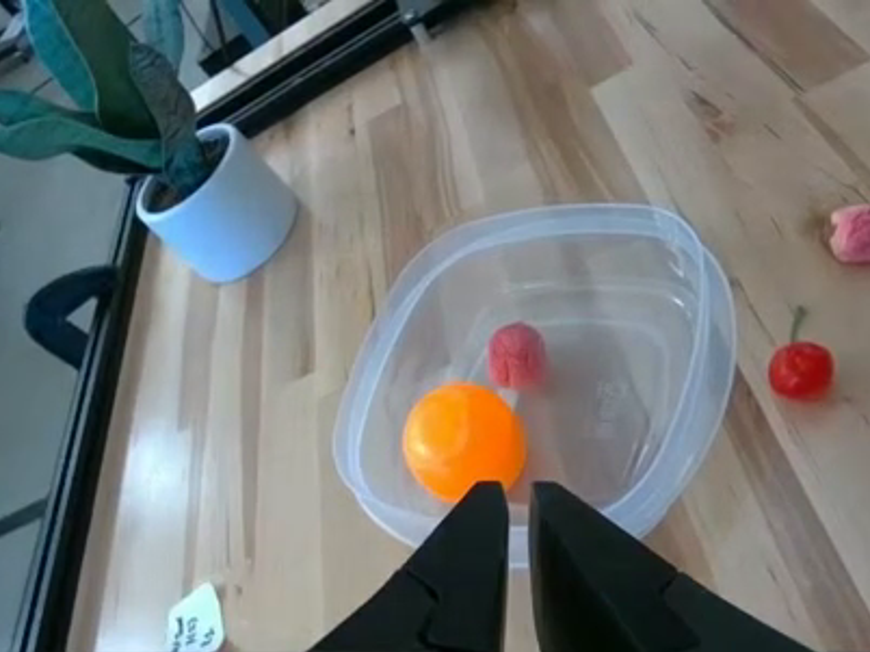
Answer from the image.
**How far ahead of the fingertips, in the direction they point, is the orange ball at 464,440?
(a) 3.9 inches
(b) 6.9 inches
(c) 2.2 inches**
(b)

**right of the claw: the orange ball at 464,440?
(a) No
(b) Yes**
(a)

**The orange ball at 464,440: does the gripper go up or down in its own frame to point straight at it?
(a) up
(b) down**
(b)

